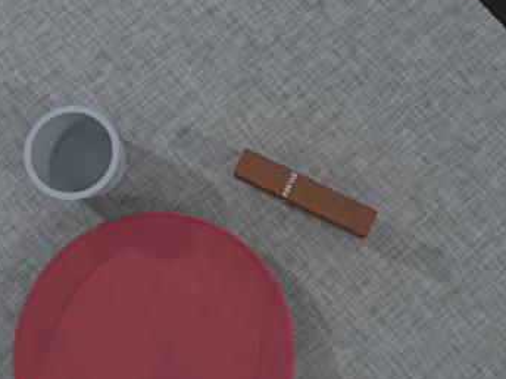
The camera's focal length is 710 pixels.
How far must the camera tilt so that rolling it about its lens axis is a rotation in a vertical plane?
83°
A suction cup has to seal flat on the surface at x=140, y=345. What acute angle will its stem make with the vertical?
0°
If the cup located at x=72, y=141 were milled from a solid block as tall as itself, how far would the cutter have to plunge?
2.9 centimeters
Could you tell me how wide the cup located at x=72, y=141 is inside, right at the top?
4.4 centimeters
